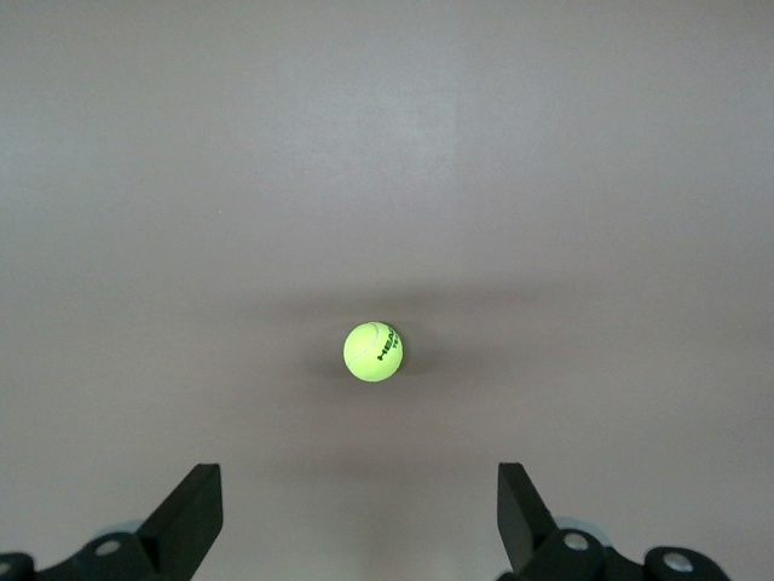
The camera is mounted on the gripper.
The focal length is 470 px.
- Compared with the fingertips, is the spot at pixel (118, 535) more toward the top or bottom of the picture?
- bottom
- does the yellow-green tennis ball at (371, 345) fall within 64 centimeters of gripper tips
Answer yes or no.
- yes
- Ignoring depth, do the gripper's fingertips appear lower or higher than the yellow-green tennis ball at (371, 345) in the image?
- lower
